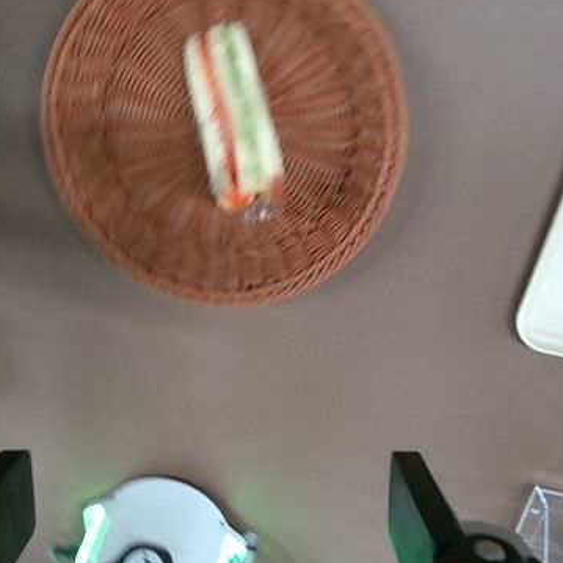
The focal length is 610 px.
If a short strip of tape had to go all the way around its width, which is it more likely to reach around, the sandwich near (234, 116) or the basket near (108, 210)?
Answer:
the sandwich
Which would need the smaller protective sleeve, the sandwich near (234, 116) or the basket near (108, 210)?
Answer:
the sandwich
